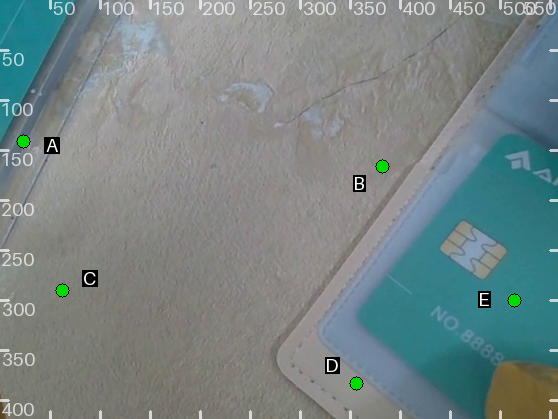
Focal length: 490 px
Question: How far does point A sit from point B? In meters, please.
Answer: 0.108 m

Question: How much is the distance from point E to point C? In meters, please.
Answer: 0.112 m

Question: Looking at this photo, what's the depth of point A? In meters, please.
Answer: 0.146 m

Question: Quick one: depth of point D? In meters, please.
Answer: 0.110 m

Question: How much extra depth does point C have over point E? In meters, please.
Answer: 0.028 m

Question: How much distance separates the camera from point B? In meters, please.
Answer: 0.123 m

